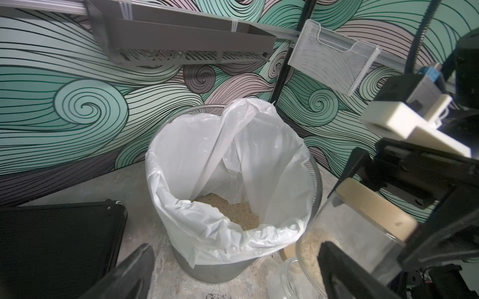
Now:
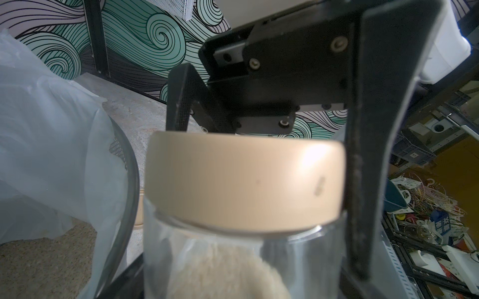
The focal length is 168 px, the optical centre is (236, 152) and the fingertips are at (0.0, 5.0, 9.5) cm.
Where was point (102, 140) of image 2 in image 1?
[301, 158]
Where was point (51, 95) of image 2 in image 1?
[282, 132]
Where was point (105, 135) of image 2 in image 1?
[304, 157]
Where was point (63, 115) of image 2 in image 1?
[281, 142]
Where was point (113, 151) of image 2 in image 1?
[305, 165]
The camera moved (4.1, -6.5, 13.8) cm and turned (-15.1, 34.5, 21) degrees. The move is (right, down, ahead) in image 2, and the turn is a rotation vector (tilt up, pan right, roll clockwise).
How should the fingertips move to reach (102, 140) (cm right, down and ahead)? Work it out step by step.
Match in image 1: (301, 158)
Lens distortion: small
Corrected for the turn = (301, 158) rotated by (15.1, -34.5, -21) degrees = (188, 108)
Disparity in x = 188 - 102 = 86 px
Pixels from centre = 188 - 236 = -48 px
Depth = (focal length × move right - pixels from centre × move ahead) / disparity = (168 × 4.1 - (-48) × 13.8) / 86 = (688.8 - (-662.4)) / 86 = 1351.2 / 86 = 15.7 cm
Right of the camera = (x - centre x) × depth / focal length = (102 - 236) × 15.7 / 168 = -12.5 cm
Down from the camera = (y - centre y) × depth / focal length = (140 - 152) × 15.7 / 168 = -1.1 cm
From the fingertips = (right, down, depth) - fingertips = (-12.5, -1.1, 15.7) - (0.0, 5.0, 9.5) = (-12.5, -6.1, 6.2) cm
Between the fingers? no
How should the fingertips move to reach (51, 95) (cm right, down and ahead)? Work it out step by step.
Match in image 1: (282, 132)
Lens distortion: small
Corrected for the turn = (282, 132) rotated by (15.1, -34.5, -21) degrees = (158, 85)
Disparity in x = 158 - 51 = 107 px
Pixels from centre = 158 - 236 = -78 px
Depth = (focal length × move right - pixels from centre × move ahead) / disparity = (168 × 4.1 - (-78) × 13.8) / 107 = (688.8 - (-1076.4)) / 107 = 1765.2 / 107 = 16.5 cm
Right of the camera ≈ -18.3 cm
Down from the camera ≈ -5.3 cm
From the fingertips = (right, down, depth) - fingertips = (-18.3, -5.3, 16.5) - (0.0, 5.0, 9.5) = (-18.3, -10.3, 7.0) cm
Between the fingers? no
